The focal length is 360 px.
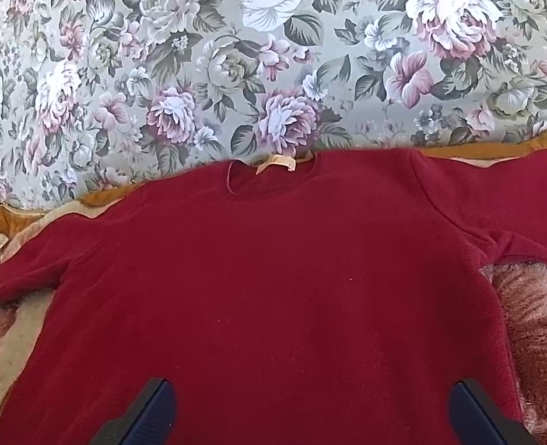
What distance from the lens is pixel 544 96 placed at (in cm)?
32.9

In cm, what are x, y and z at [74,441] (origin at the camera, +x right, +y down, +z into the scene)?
(-12.4, 12.2, 16.2)

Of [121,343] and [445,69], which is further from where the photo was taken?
[445,69]

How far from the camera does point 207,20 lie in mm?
425

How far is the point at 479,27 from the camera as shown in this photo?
0.338 metres

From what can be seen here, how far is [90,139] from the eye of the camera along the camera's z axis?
0.500m

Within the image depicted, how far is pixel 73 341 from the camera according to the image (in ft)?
0.773

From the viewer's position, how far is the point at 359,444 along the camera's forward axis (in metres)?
0.136

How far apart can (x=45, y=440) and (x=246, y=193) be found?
0.287 metres

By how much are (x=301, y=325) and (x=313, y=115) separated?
0.289 metres

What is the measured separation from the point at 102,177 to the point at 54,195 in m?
0.125

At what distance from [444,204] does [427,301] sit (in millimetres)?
103

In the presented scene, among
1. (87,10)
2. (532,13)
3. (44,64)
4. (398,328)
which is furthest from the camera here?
(44,64)

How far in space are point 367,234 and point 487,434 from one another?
19.0cm

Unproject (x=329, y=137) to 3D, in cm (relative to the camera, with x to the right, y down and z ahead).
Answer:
(6.6, -10.5, 42.8)

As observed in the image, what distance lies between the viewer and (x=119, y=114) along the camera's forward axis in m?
0.478

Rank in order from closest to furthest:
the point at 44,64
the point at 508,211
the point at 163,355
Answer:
the point at 163,355, the point at 508,211, the point at 44,64

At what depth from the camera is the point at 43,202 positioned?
1.849 ft

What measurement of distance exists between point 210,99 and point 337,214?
0.253 meters

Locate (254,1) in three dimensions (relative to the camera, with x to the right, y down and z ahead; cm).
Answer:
(-3.1, -29.0, 40.7)

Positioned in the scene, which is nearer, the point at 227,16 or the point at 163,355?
the point at 163,355

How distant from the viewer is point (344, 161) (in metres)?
0.375
